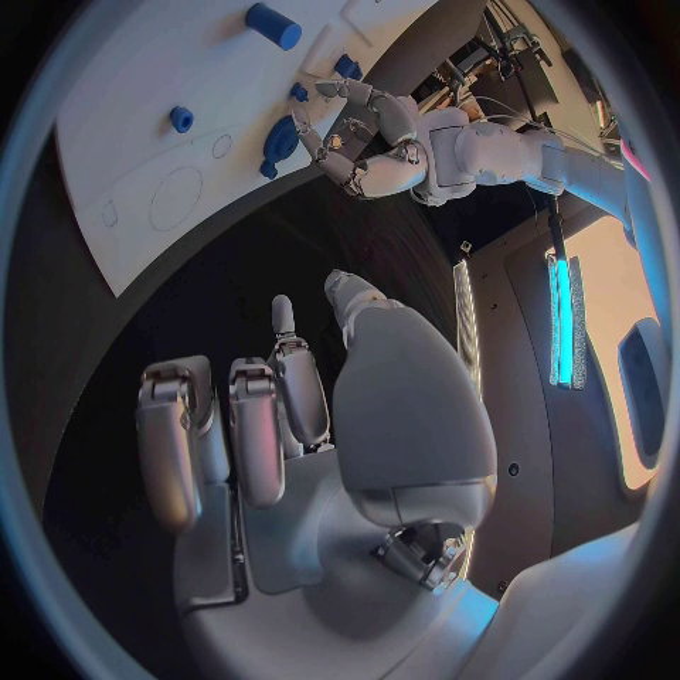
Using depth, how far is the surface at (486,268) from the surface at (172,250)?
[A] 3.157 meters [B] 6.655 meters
A
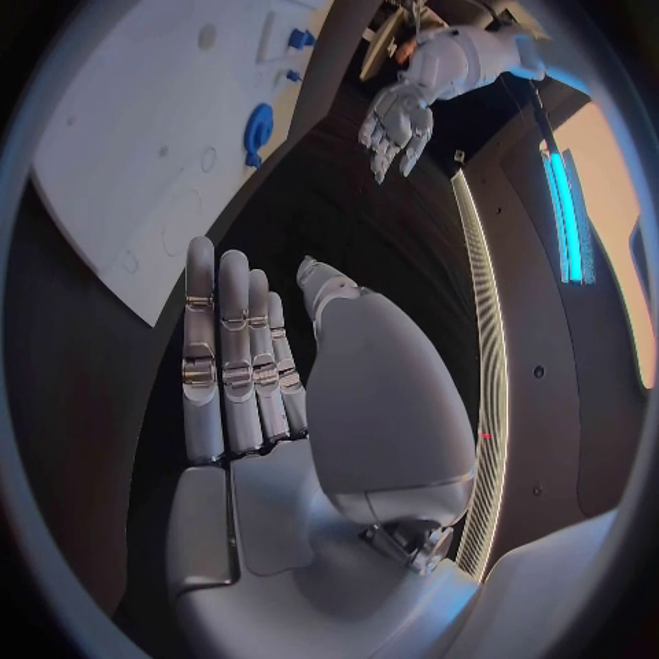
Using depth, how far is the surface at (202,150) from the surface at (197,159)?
0.010 meters.
